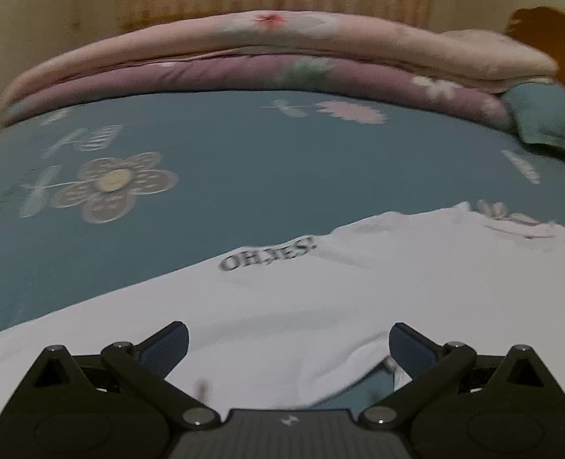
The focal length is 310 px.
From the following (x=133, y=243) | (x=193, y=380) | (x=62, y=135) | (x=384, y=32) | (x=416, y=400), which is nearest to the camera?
(x=416, y=400)

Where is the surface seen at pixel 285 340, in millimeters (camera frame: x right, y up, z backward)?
(2, -79, -210)

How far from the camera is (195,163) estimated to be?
408 mm

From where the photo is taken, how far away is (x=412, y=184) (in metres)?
0.40

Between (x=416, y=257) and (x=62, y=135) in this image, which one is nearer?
(x=416, y=257)

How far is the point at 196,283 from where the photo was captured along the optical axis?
0.25m

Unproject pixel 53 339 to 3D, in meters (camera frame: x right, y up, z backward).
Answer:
(-0.190, -0.085, -0.191)

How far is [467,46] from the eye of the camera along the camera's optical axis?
63.4cm

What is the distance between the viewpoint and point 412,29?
2.096 ft

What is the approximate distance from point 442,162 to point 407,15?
204.1 centimetres

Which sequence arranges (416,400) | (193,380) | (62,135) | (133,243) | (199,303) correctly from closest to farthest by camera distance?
(416,400), (193,380), (199,303), (133,243), (62,135)

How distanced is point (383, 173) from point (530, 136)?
1.855 ft

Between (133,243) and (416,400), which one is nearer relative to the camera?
(416,400)

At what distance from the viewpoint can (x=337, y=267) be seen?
0.27 m

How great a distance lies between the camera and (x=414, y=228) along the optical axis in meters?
0.32

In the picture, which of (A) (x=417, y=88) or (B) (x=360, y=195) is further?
(A) (x=417, y=88)

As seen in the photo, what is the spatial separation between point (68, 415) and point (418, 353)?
0.397ft

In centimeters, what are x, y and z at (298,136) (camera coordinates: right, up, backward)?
(2.5, 15.3, -49.1)

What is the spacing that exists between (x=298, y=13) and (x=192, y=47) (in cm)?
28.1

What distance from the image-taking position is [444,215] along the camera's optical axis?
340 mm

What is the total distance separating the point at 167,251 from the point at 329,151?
0.28 m

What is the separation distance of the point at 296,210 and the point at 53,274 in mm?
266

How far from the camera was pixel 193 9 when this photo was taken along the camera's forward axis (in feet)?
5.69
